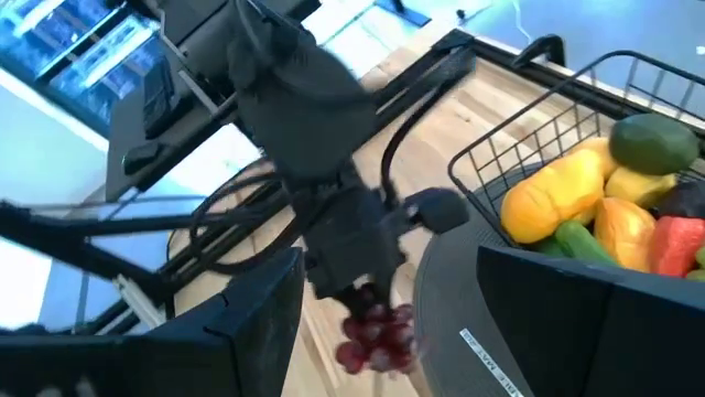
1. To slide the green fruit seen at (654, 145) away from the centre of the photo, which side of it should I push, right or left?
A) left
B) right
A) left
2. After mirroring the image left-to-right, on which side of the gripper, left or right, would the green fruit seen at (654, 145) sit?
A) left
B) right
A) left
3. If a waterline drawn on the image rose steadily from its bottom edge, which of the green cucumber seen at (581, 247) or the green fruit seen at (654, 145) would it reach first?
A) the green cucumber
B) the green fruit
A) the green cucumber
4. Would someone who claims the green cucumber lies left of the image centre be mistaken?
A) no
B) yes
B) yes
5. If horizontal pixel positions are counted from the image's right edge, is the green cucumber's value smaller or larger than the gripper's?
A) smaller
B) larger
A) smaller
